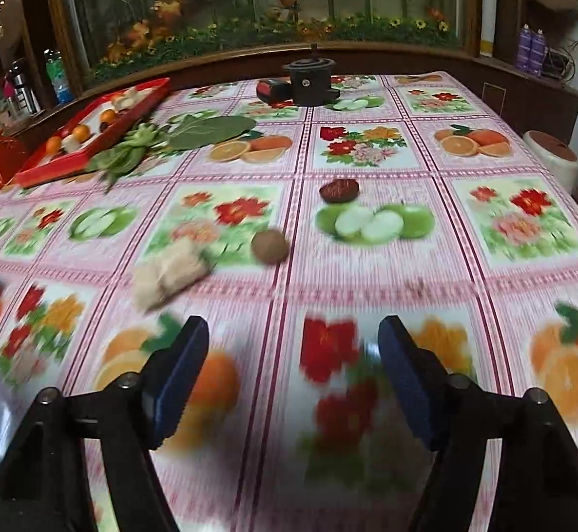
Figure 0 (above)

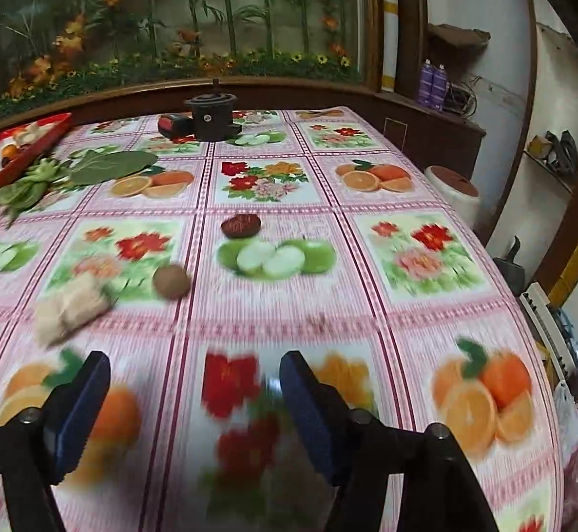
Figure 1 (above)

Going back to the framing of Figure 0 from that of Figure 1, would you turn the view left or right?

left

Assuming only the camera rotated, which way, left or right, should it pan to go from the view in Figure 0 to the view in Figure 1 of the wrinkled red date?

right

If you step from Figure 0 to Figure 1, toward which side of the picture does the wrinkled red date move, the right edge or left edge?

left edge

